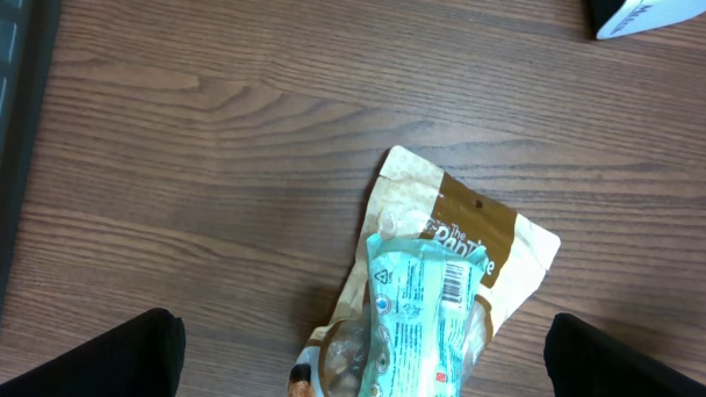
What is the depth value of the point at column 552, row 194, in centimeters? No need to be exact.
I'd estimate 29 centimeters.
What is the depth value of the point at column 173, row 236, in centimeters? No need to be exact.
I'd estimate 30 centimeters.
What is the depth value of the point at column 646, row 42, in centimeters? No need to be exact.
I'd estimate 29 centimeters.
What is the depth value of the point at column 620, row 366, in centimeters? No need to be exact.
I'd estimate 7 centimeters.
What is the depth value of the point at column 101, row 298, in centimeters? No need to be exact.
I'd estimate 30 centimeters.
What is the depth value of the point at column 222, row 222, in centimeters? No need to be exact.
I'd estimate 30 centimeters.
